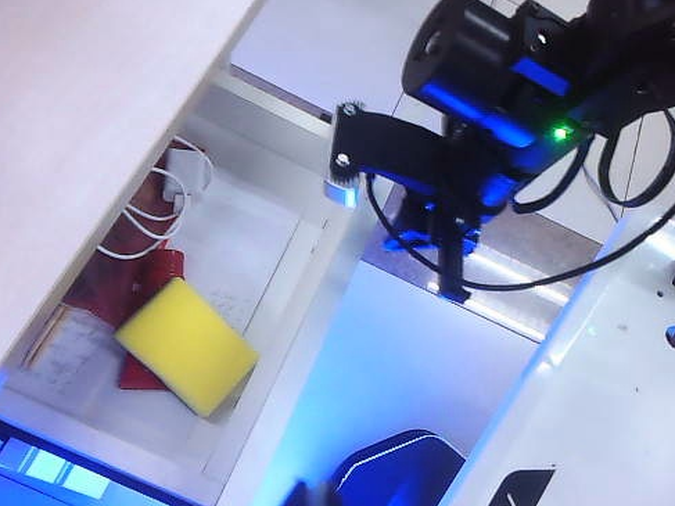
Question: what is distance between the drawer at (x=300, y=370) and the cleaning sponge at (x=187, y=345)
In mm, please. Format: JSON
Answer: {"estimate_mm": 95}

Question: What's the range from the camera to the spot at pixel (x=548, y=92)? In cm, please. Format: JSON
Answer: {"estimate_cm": 32.3}

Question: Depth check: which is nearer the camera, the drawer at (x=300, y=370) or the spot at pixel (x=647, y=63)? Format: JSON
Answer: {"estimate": "spot at pixel (x=647, y=63)"}

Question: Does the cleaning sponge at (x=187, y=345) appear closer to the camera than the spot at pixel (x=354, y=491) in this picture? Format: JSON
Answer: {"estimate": true}

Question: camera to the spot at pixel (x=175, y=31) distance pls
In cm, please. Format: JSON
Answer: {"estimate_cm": 51.1}

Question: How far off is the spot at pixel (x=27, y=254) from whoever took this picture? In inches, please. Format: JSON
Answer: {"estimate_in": 16.5}

